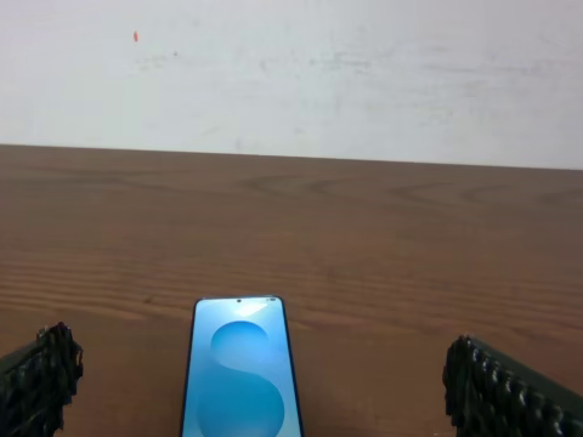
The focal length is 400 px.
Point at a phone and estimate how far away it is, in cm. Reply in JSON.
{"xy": [241, 401], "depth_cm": 25.5}
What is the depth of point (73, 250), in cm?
40.2
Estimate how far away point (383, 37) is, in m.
0.527
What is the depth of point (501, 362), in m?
0.078
